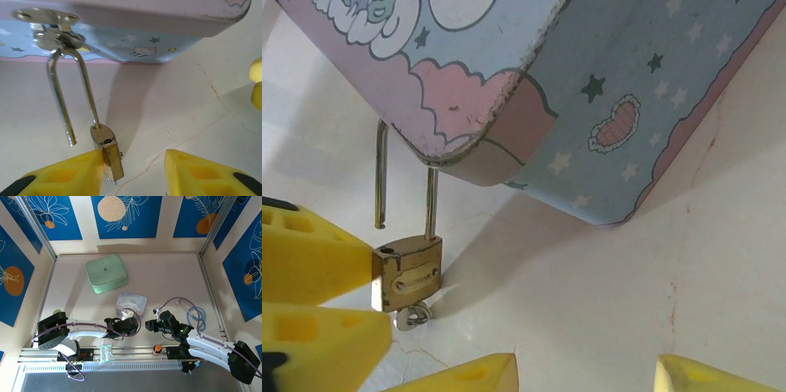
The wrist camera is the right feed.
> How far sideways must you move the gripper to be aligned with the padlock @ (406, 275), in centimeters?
The side-to-side move that centers the gripper on the padlock @ (406, 275) is 7.4 centimeters left.
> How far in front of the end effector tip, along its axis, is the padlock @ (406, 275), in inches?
The gripper's remaining advance to be level with the padlock @ (406, 275) is 2.8 inches.
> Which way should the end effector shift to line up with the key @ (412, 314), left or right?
The key @ (412, 314) lies to the gripper's left.
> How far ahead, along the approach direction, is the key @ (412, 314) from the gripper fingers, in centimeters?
Looking down the gripper's axis, the fingertips are behind the key @ (412, 314) by 7.3 centimeters.
